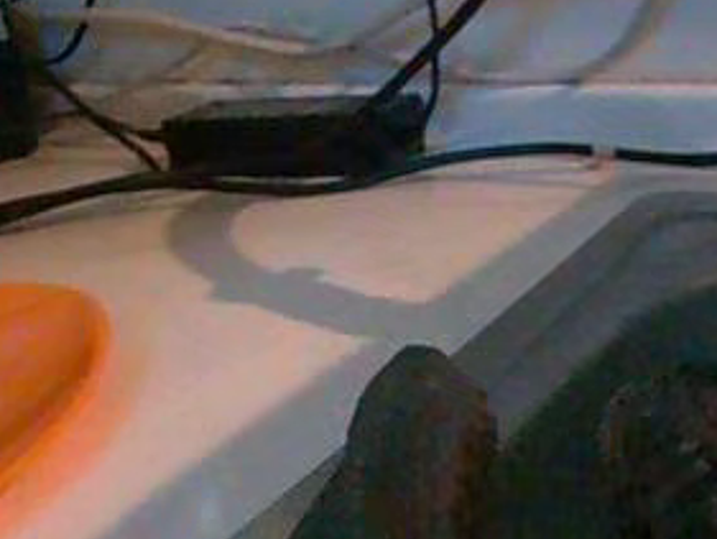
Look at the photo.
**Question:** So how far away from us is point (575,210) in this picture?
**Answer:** Its depth is about 42.5 centimeters.

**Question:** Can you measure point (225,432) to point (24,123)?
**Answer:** Looks like 42.6 centimeters.

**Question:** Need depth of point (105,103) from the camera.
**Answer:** Depth: 64.5 centimeters.

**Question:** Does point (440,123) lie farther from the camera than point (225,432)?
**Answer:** yes

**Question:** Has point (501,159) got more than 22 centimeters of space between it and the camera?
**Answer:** yes

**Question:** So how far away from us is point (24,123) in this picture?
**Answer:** I'd estimate 65.1 centimeters.

